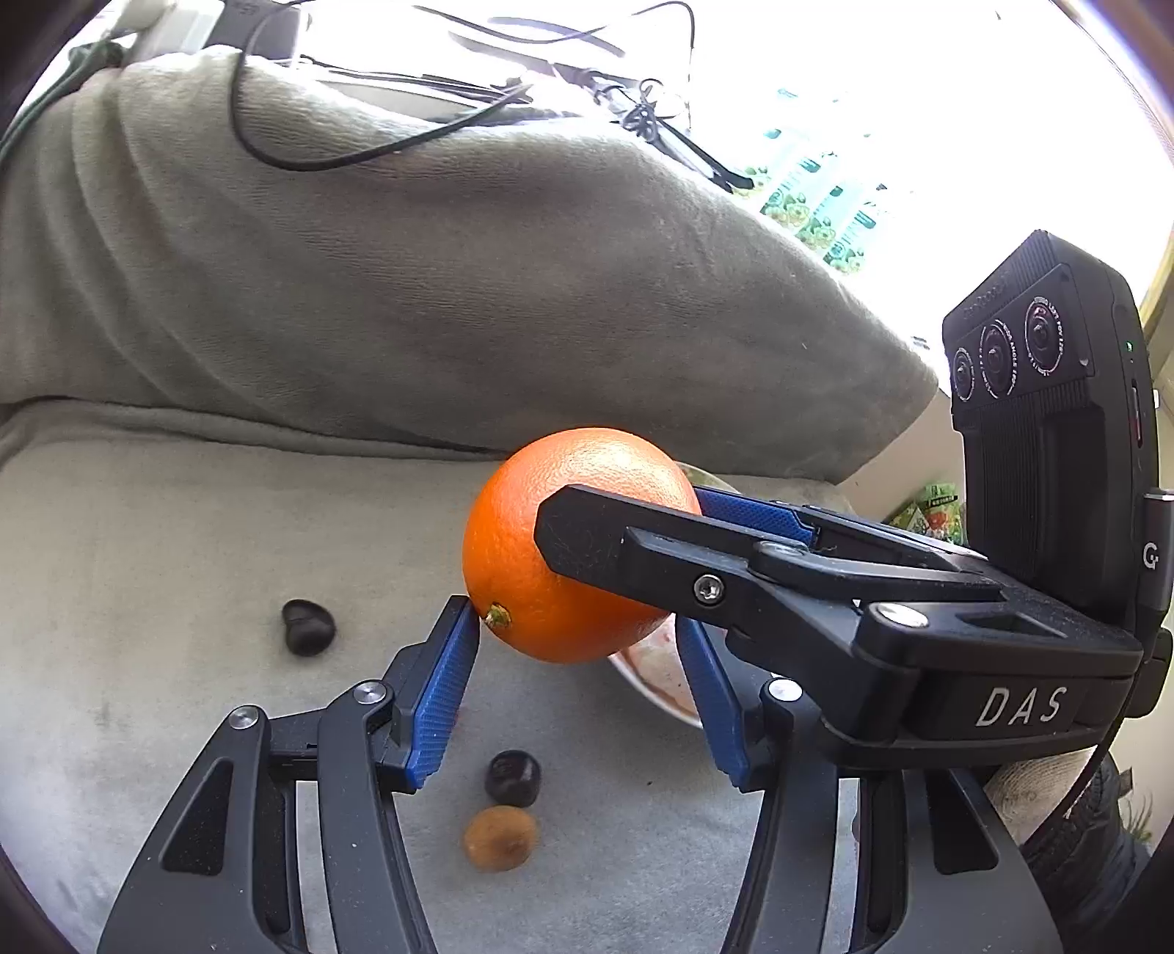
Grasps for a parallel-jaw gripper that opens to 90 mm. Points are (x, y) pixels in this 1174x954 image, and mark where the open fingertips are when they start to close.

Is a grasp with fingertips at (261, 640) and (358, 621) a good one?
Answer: Yes

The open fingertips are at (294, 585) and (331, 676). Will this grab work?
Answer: Yes

